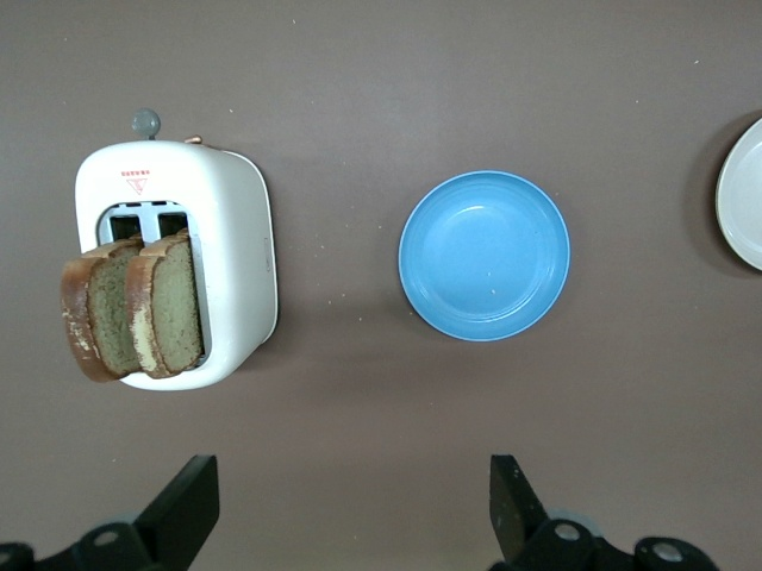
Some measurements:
1. If we only count the gripper's forward direction, how far is the slice near (93, 308) from the fingertips in inches?
6.8
2. If we only count the gripper's forward direction, how far is the blue plate near (485, 238) from the fingertips in inches?
15.4
3. Looking at the image, how far left or right of the fingertips is the blue plate near (485, 238) in inches?
5.0 to the right
4. Which way should you move, and how far in each direction, so you point directly at the slice near (93, 308) in inches?
8.0 to the left / 1.3 up
